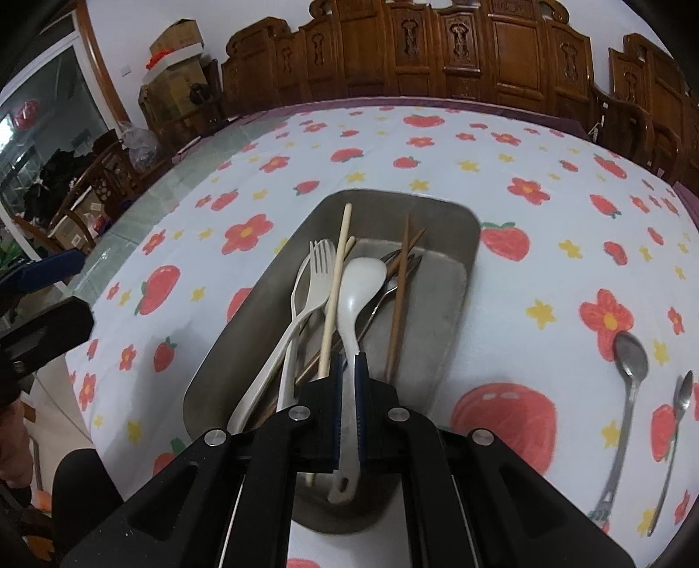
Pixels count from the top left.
When you look at this photo, can you tell me which of the two, the surface at (337,212) or the surface at (504,426), is positioned farther away from the camera that took it?
=> surface at (337,212)
what is the distance from camera to the surface at (171,98) minus the distance to the surface at (392,258)
[centimetres]
=> 89.5
Which one is closer to the lens, the surface at (361,86) or the surface at (168,290), in this image?
=> surface at (168,290)
Has the surface at (333,98) got more than 40 cm of space between it and the camera?
=> Yes
